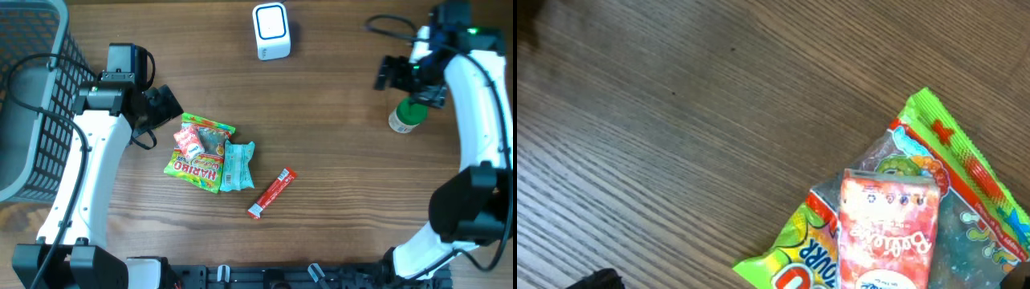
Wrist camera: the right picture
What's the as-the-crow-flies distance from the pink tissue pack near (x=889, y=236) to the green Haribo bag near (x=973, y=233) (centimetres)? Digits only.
6.0
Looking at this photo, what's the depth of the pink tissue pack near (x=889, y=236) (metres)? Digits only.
0.203
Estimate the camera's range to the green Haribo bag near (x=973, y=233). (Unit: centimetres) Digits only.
22.2
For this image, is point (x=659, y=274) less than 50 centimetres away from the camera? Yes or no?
Yes.
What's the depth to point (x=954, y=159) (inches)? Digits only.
8.8
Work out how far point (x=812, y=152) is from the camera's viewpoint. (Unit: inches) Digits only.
10.1
